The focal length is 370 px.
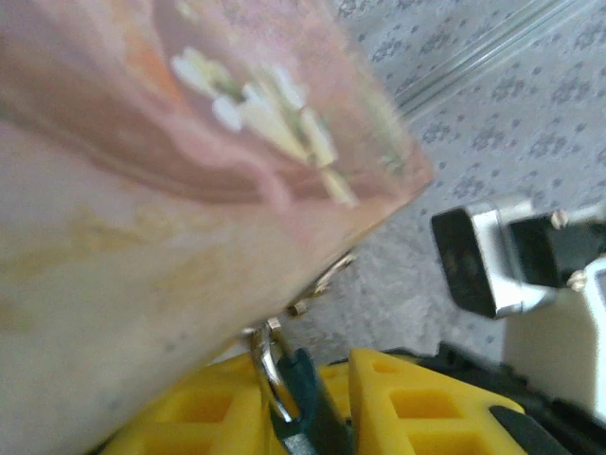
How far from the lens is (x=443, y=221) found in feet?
0.48

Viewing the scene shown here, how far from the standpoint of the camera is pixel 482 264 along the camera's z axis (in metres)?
0.13

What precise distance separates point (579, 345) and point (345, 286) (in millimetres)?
165

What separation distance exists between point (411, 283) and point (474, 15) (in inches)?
17.20

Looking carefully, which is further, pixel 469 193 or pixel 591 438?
pixel 469 193

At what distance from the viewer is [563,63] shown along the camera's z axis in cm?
57.5

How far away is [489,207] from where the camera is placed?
0.12 metres

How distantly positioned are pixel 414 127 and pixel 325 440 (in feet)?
2.25

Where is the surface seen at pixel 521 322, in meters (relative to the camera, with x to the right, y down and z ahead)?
(0.079, 0.035, 0.137)

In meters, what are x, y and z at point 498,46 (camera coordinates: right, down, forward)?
(0.316, -0.300, 0.609)

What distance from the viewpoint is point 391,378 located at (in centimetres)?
7.2

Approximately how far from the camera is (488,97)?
2.061ft

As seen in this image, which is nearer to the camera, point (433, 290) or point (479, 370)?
point (479, 370)

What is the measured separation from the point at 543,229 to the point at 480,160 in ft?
1.85

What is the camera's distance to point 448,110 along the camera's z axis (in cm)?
66.0

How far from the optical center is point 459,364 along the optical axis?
0.15 meters

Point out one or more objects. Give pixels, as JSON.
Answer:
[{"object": "small blue padlock", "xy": [308, 398]}, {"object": "flat pink illustrated pouch", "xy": [142, 190]}]

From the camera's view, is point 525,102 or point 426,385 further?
point 525,102
